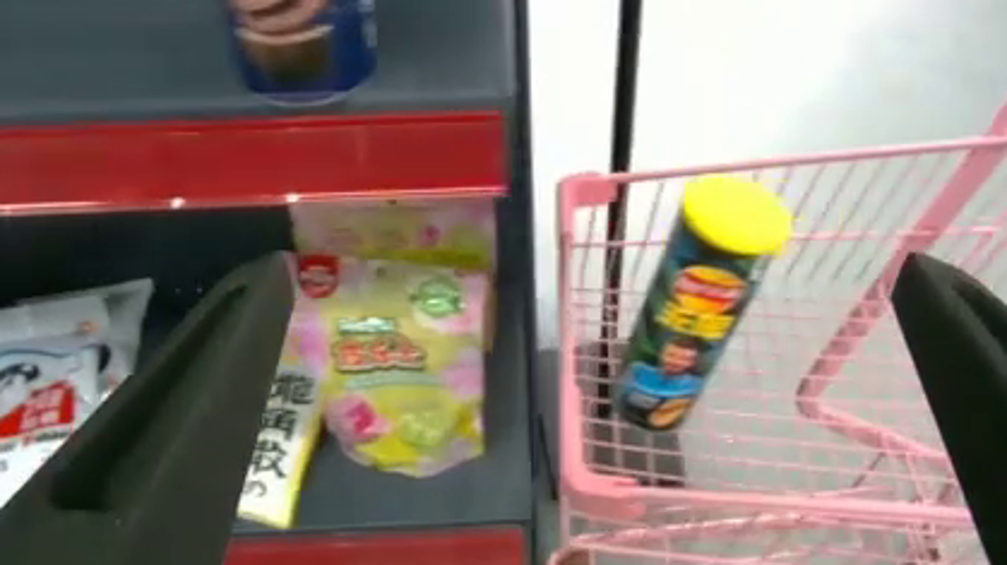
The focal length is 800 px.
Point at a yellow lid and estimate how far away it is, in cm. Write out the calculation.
Position in the image: (736, 215)
Endpoints: (683, 202), (791, 229)
Apparent size = √((791 − 683)² + (229 − 202)²) = 111 px
Physical size ≈ 6.8 cm
Distance = focal length × physical size / apparent size = 800 × 6.8 / 111 = 49.0 cm
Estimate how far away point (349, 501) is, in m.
0.69
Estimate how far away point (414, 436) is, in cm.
67.6
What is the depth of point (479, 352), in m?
0.62
